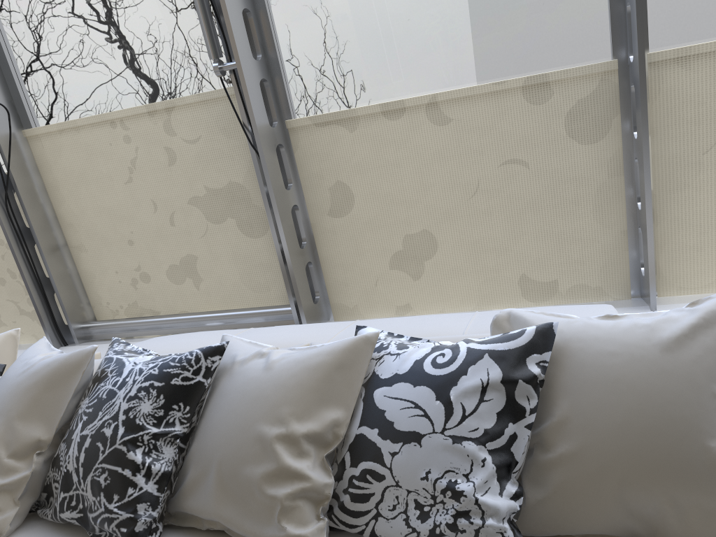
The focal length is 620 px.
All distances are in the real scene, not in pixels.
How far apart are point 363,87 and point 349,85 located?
66 millimetres

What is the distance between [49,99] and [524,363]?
9.55ft

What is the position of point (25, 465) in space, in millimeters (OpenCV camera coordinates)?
(-925, 548, 1725)

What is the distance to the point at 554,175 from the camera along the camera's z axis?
105 inches

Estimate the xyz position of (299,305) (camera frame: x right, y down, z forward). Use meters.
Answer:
(-0.28, 0.17, 2.95)

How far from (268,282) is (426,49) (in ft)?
4.57

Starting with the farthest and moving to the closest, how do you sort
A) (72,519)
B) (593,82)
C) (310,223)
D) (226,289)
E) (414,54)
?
(226,289) → (310,223) → (414,54) → (593,82) → (72,519)

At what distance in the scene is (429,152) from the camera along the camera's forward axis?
2.76 metres

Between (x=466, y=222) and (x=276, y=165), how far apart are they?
2.97 ft

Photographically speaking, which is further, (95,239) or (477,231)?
(95,239)

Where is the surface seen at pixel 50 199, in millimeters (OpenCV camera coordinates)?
(-1680, -376, 3389)

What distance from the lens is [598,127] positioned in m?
2.55

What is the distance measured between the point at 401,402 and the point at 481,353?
215mm

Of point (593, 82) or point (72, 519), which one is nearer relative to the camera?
point (72, 519)

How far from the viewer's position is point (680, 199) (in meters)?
2.58

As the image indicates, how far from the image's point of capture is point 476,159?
2724 millimetres

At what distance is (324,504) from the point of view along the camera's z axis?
1.41 metres

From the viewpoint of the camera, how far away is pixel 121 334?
11.5 ft

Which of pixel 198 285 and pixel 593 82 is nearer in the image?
pixel 593 82

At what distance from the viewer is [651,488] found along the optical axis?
1.26 meters

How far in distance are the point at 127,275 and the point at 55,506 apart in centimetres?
195

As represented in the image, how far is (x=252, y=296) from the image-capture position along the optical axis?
330 centimetres

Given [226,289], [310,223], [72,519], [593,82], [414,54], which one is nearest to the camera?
[72,519]
